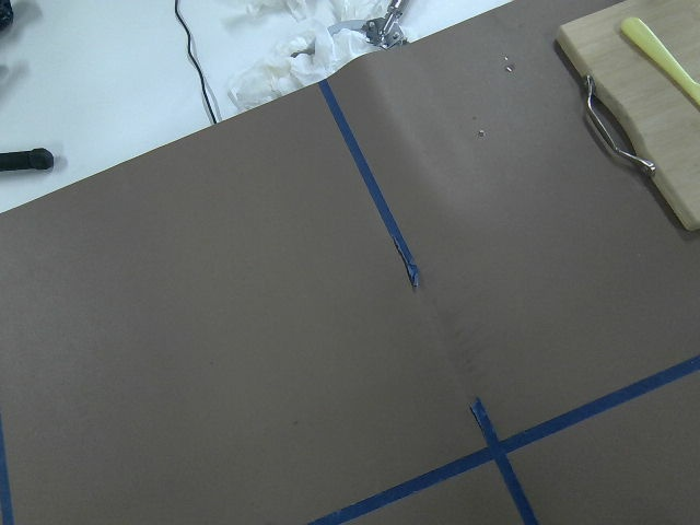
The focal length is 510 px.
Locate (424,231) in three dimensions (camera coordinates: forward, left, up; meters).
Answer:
(0.470, -0.068, 0.031)

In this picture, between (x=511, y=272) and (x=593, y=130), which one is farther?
(x=593, y=130)

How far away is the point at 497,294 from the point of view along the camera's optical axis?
441 mm

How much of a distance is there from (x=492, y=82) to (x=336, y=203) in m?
0.20

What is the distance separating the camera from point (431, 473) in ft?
1.31

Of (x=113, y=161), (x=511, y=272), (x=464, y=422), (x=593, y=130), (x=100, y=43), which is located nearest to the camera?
(x=464, y=422)

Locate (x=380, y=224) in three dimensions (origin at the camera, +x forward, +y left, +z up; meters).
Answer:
(0.477, -0.028, 0.038)

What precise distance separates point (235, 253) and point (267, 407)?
0.486ft

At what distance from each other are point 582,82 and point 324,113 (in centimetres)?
25.8

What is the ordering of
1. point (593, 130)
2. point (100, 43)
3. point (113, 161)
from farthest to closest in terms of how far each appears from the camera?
point (100, 43)
point (113, 161)
point (593, 130)

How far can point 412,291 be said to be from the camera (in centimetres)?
45.2

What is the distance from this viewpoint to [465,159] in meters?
0.49

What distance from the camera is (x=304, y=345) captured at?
44.8cm

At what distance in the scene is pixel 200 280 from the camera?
0.48 m

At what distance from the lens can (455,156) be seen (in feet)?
1.61

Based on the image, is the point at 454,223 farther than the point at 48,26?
No

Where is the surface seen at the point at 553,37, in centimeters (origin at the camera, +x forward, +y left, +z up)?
(52.3, -20.9, 23.4)

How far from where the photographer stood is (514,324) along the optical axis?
430 mm

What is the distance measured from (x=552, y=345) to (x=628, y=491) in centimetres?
11.8

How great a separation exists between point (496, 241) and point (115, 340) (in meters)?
0.36

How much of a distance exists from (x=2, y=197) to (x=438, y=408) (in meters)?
0.63

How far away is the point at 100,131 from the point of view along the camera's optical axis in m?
0.69
